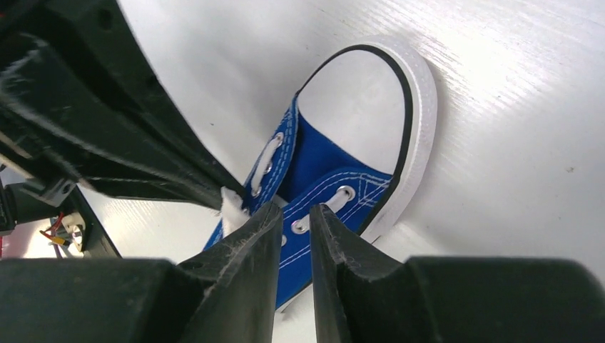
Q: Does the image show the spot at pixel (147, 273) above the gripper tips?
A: no
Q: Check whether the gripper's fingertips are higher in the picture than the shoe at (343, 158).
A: no
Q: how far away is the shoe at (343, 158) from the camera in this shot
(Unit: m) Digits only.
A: 0.159
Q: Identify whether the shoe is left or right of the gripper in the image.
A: right
